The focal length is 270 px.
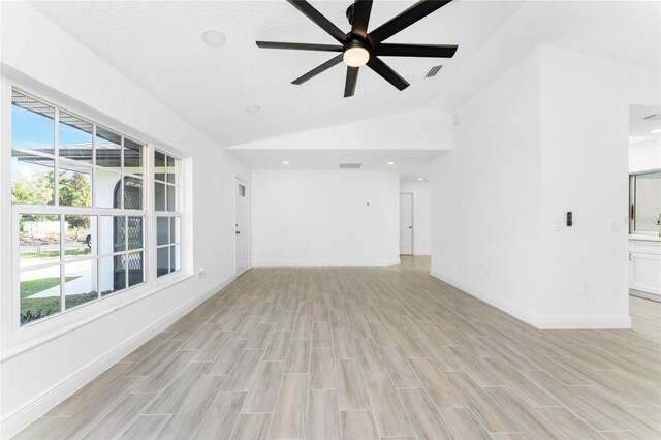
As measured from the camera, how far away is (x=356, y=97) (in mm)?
3758

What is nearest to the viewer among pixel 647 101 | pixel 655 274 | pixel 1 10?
pixel 1 10

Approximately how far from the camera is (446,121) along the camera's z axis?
4.85 metres

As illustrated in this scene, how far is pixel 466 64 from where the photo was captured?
11.0 ft

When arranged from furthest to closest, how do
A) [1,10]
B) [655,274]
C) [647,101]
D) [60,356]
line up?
[655,274] > [647,101] > [60,356] > [1,10]

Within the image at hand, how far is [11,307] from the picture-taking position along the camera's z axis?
1576 millimetres

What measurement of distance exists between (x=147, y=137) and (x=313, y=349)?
2.74 meters

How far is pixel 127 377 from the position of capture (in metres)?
2.06

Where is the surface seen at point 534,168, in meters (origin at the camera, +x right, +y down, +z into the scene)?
(2.32, -0.58, 3.03)

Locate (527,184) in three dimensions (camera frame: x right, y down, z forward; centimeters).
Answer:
(232, -42, 314)

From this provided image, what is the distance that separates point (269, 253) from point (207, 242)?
295 cm

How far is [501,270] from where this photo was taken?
11.7 feet

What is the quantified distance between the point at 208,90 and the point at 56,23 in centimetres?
125

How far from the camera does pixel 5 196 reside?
5.09ft

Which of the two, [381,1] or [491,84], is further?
[491,84]

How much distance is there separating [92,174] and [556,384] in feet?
13.0

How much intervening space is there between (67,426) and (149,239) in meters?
1.74

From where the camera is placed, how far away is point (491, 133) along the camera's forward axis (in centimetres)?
378

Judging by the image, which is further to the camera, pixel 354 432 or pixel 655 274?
pixel 655 274

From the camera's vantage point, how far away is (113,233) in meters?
2.48

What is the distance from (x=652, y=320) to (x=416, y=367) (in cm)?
324

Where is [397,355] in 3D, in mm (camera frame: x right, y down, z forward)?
(594, 1212, 2375)

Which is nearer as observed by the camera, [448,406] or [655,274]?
[448,406]
